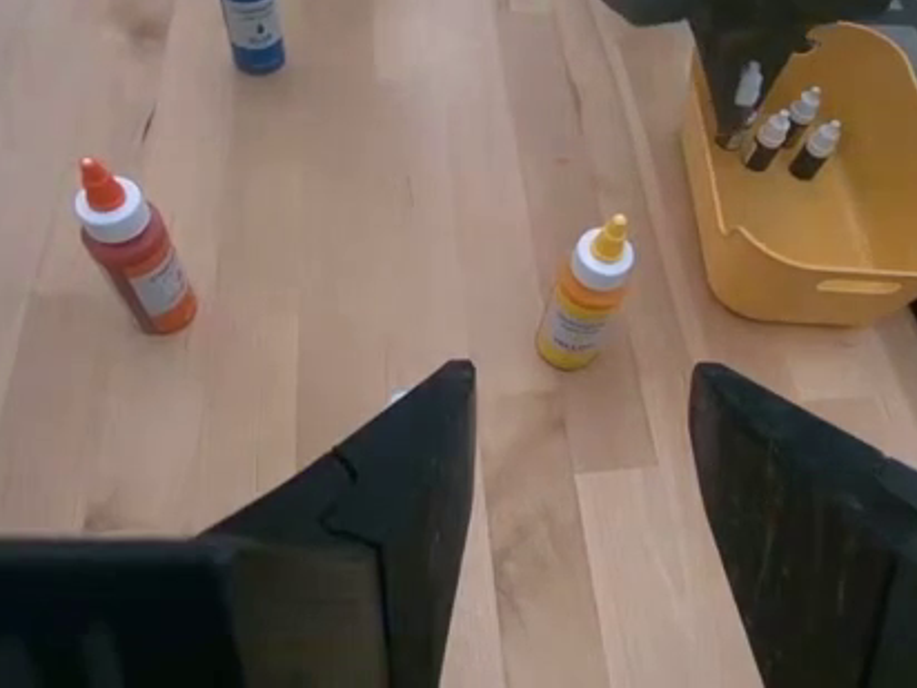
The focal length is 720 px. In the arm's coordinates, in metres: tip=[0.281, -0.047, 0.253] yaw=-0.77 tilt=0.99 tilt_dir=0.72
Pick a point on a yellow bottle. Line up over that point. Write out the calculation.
Yellow bottle: pixel (588, 295)
Going straight down, the gripper lands at: (463, 661)
Gap right in the picture ≈ 0.047 m
Gap up in the picture ≈ 0.147 m
Picture right, in the arm's axes = (cos(yaw), sin(yaw)) = (cos(-0.77), sin(-0.77)) = (0.718, -0.696)
Picture up, in the arm's axes = (-sin(yaw), cos(yaw)) = (0.696, 0.718)
Move = gap right × picture right + gap up × picture up = 0.047 × (0.718, -0.696) + 0.147 × (0.696, 0.718) = (0.136, 0.073) m
Goal = tip + move = (0.281, -0.047) + (0.136, 0.073) = (0.417, 0.026) m
Length of the move = √(0.136² + 0.073²) = 0.154 m
Lined up before the move (within 0.02 m)? 0.154 ≥ 0.02, so no
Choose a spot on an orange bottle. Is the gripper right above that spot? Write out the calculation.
Orange bottle: pixel (123, 228)
Going straight down, the gripper lands at: (463, 661)
Gap right in the picture ≈ -0.164 m
Gap up in the picture ≈ 0.153 m
Picture right, in the arm's axes = (cos(yaw), sin(yaw)) = (cos(-0.77), sin(-0.77)) = (0.718, -0.696)
Picture up, in the arm's axes = (-sin(yaw), cos(yaw)) = (0.696, 0.718)
Move = gap right × picture right + gap up × picture up = -0.164 × (0.718, -0.696) + 0.153 × (0.696, 0.718) = (-0.011, 0.224) m
Goal = tip + move = (0.281, -0.047) + (-0.011, 0.224) = (0.270, 0.177) m
Length of the move = √((-0.011)² + 0.224²) = 0.224 m
Lined up (within 0.02 m)? 0.224 ≥ 0.02, so no
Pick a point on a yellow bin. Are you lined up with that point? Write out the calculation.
Yellow bin: pixel (835, 246)
Going straight down, the gripper lands at: (463, 661)
Gap right in the picture ≈ 0.234 m
Gap up in the picture ≈ 0.251 m
Picture right, in the arm's axes = (cos(yaw), sin(yaw)) = (cos(-0.77), sin(-0.77)) = (0.718, -0.696)
Picture up, in the arm's axes = (-sin(yaw), cos(yaw)) = (0.696, 0.718)
Move = gap right × picture right + gap up × picture up = 0.234 × (0.718, -0.696) + 0.251 × (0.696, 0.718) = (0.343, 0.017) m
Goal = tip + move = (0.281, -0.047) + (0.343, 0.017) = (0.624, -0.030) m
Length of the move = √(0.343² + 0.017²) = 0.343 m
Lined up (within 0.02 m)? 0.343 ≥ 0.02, so no
